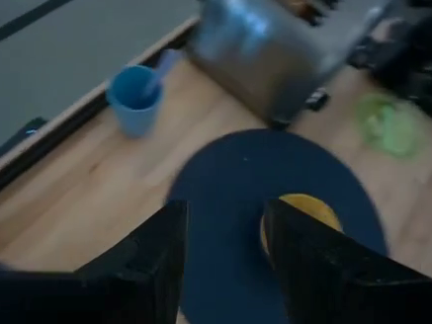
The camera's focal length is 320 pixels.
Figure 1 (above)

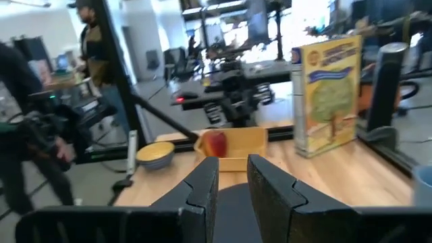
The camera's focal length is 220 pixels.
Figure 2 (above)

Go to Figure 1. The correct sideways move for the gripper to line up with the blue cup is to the left.
